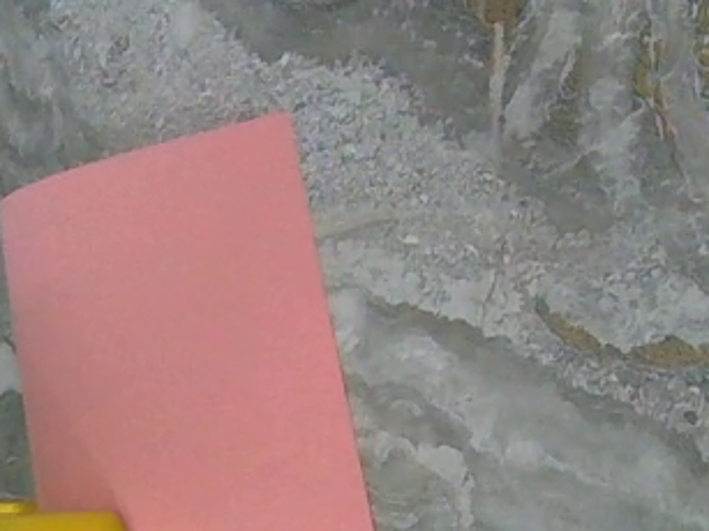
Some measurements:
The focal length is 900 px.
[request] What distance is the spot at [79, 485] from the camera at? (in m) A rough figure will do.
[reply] around 0.26 meters
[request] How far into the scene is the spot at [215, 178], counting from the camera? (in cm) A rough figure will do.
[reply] around 23 centimeters
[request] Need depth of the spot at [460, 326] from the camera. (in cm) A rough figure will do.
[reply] around 19 centimeters
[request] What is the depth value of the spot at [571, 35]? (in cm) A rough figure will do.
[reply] around 17 centimeters
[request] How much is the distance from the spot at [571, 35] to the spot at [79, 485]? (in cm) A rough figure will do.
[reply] around 18 centimeters
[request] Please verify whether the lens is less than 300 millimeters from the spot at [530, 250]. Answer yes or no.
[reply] yes
